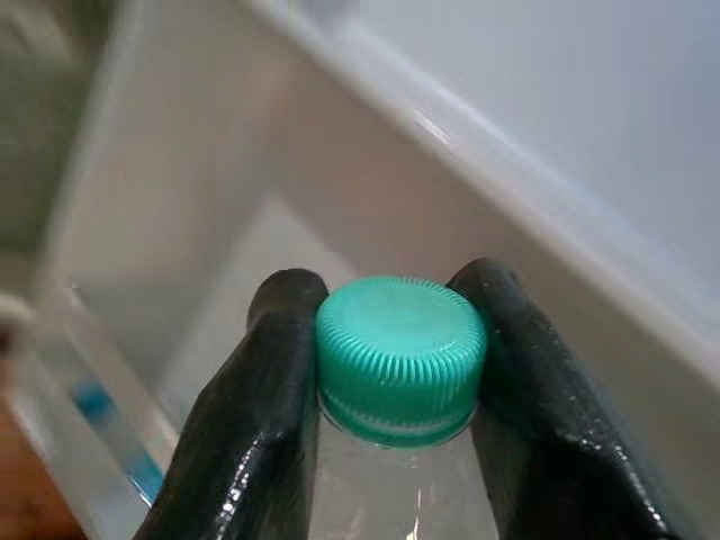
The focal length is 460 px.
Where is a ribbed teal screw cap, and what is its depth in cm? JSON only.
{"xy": [401, 340], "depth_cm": 7.2}
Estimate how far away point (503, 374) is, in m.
0.067
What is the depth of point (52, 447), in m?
0.281
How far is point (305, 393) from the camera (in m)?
0.063
